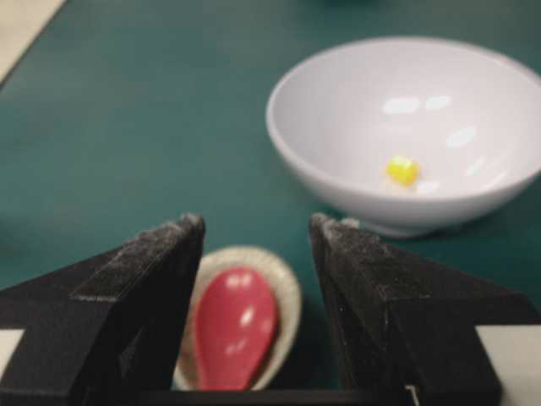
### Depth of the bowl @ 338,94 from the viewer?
~0.359 meters

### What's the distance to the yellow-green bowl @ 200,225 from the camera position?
No yellow-green bowl visible

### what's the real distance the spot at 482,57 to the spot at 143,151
~0.237 meters

